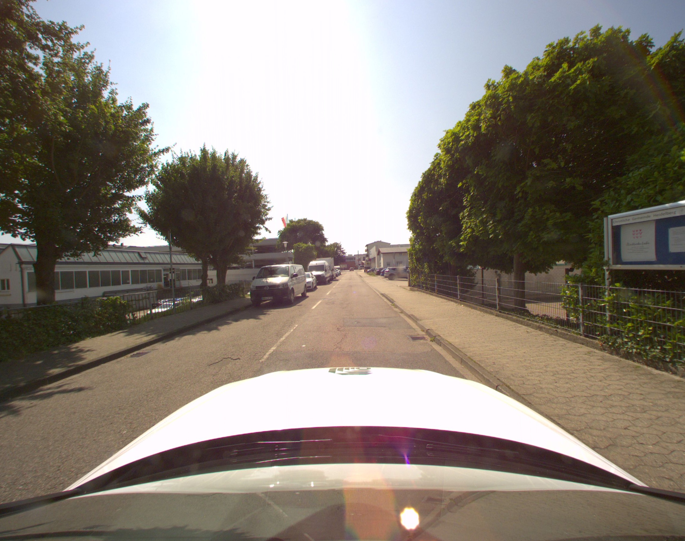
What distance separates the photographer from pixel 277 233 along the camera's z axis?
166 feet

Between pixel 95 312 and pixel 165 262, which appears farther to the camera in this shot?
pixel 165 262

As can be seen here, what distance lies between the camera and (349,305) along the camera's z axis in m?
11.1

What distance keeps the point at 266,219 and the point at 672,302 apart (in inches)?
599

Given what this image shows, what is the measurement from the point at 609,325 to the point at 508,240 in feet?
10.4

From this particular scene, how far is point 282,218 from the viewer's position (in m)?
56.0

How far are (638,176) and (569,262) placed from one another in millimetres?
2451

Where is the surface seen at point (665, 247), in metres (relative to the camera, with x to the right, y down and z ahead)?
(4.06, -0.29, 3.19)

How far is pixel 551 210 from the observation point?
242 inches

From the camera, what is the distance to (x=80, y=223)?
7.05 m

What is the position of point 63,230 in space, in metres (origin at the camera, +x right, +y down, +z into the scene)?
(-6.97, -1.00, 6.59)

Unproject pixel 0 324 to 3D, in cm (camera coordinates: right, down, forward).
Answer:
(-667, 105, 516)

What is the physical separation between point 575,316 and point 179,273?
50275mm

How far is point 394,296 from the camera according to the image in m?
13.0

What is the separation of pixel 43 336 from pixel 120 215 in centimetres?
439

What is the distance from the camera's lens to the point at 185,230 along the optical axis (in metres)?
12.1

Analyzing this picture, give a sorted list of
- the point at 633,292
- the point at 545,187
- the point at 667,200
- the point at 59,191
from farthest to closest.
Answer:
the point at 59,191, the point at 545,187, the point at 633,292, the point at 667,200

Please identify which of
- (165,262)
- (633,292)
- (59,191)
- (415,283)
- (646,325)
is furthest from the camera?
(165,262)

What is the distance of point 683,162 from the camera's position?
3.13 meters

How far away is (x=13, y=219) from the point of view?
6.24 metres

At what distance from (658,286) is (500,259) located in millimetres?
5083

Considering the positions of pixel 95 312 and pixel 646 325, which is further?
pixel 95 312

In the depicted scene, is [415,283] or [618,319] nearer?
[618,319]
